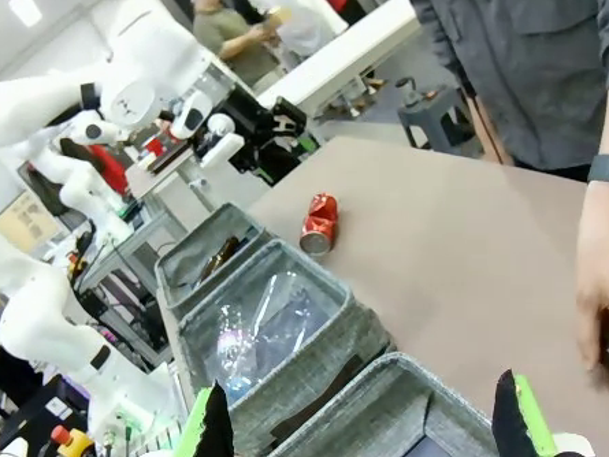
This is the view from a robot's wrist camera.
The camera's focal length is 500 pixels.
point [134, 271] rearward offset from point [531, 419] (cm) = 236.4
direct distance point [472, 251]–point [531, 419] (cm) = 52.5
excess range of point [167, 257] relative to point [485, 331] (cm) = 53.9
